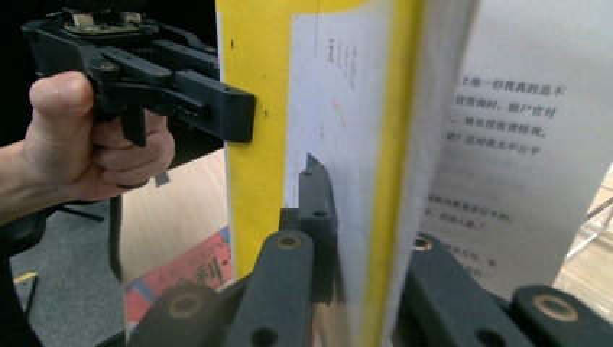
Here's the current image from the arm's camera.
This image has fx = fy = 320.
depth order point [109, 331] vs point [171, 194] - farther	point [109, 331]
straight-line distance point [596, 286] to point [171, 194] (centimeters)	50
depth to point [55, 156] (centimeters)	18
point [52, 237] to point [174, 177] straight line (centimeters)	150
dist point [31, 301] to point [55, 156] (centimeters)	152
